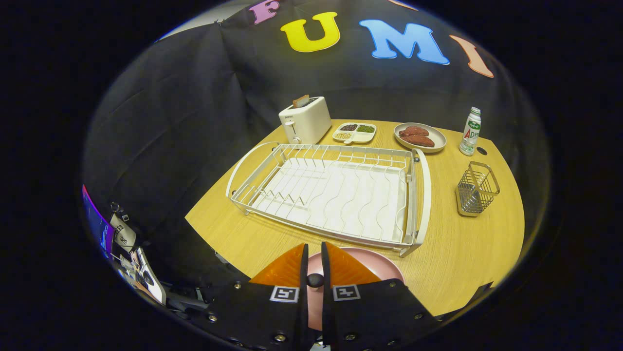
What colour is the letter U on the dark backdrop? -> The letter U is yellow.
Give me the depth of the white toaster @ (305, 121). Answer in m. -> Roughly 0.487 m from the viewpoint.
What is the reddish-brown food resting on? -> The reddish-brown food is on a plate near the back of the table.
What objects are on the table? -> Toaster, divided tray, plate of food, bottle, dish rack, wire basket, pink plate
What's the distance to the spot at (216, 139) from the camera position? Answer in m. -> I'd say 0.792 m.
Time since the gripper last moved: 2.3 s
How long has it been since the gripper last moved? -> It has been 2.3 s since the gripper last moved.
